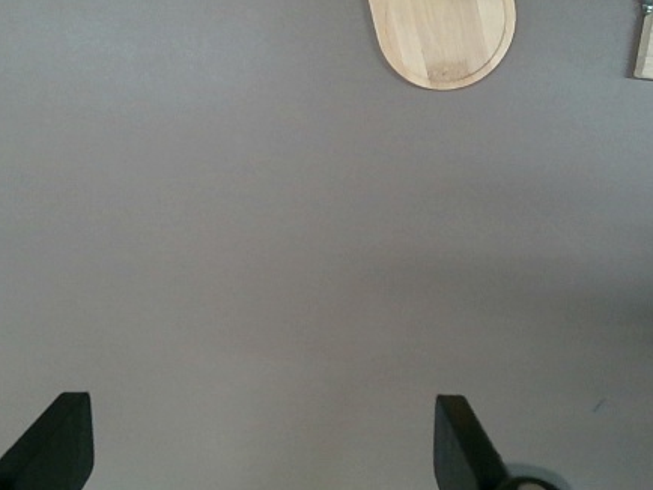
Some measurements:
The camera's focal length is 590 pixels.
Question: How far is the spot at pixel (474, 57) from the spot at pixel (422, 199), in meters? Roughly is fine.
Answer: 0.15 m.

Question: What distance separates the spot at pixel (422, 199) from the camera, in meters? Roughly is fine.
Answer: 0.62 m.

Question: How far from the camera would you say the spot at pixel (152, 382) is, in meters? Roughly is fine.
Answer: 0.68 m.

